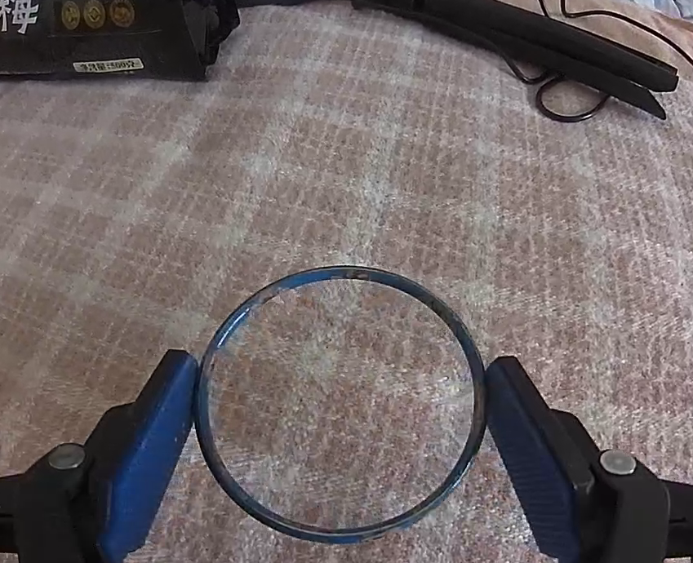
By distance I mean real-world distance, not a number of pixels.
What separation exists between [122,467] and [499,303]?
0.461ft

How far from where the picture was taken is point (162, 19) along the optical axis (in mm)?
218

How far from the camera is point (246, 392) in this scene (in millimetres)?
159

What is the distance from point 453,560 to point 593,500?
7.6 cm

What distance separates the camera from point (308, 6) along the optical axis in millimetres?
298

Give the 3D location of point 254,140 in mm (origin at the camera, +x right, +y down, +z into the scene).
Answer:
(-43, -64, 222)

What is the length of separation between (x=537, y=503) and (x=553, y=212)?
149 mm

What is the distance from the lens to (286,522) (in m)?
0.104

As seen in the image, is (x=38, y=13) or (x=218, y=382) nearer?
(x=218, y=382)

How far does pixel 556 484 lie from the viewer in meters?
0.076

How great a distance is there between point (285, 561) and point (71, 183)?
18.8 cm

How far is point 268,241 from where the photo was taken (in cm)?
19.3

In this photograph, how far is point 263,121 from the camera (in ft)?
0.756

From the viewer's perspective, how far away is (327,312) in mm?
176

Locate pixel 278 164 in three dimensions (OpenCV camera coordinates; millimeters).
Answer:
(-30, -51, 216)

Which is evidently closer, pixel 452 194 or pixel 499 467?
pixel 499 467

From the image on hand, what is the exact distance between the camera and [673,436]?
0.145 meters

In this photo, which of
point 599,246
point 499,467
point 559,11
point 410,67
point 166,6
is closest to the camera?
point 499,467

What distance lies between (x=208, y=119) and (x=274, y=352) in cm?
13.2

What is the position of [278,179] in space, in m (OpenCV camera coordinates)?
(-0.029, -0.044, 0.212)

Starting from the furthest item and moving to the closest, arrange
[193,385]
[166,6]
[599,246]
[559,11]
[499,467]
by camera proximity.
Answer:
[559,11] > [166,6] > [599,246] > [499,467] > [193,385]

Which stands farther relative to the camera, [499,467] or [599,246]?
[599,246]
